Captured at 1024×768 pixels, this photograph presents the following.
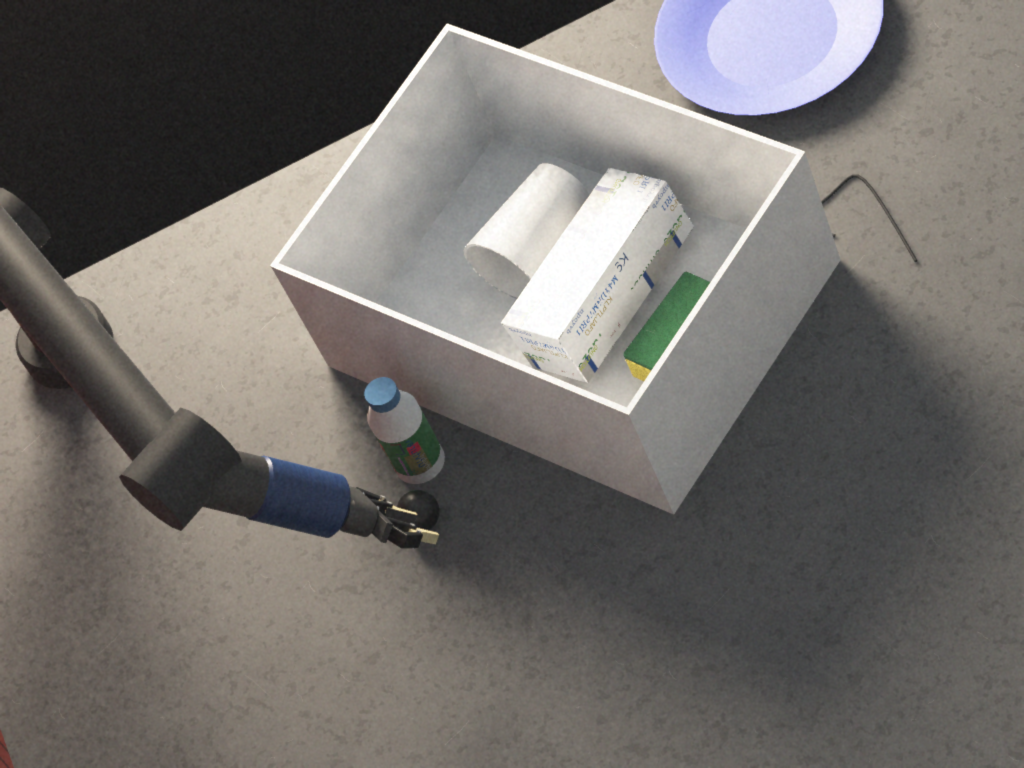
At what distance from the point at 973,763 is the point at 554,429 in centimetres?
48.9

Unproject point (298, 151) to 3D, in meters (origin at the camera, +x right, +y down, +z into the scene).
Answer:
(-0.248, -0.270, 3.863)

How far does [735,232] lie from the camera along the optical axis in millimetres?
3136

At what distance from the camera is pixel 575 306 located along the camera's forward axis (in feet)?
9.971

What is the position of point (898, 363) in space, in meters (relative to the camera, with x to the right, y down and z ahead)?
(0.350, -0.019, 3.011)

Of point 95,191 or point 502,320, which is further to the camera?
point 95,191

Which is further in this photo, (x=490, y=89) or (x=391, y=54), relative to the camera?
(x=391, y=54)

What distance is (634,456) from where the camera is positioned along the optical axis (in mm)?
2925

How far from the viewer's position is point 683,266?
3131mm

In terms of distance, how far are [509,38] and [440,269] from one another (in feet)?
2.343

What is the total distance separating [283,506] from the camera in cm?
281.0

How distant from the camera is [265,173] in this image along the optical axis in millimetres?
3869

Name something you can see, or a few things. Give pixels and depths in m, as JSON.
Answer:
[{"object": "bottle", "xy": [403, 432], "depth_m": 3.013}, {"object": "cup", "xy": [526, 229], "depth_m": 3.109}]

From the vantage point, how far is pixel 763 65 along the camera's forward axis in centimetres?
323.5

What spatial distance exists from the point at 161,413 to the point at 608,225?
51.1 centimetres

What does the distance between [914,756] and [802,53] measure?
30.37 inches

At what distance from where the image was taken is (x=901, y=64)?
3.195 metres

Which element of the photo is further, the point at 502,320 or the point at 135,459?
the point at 502,320
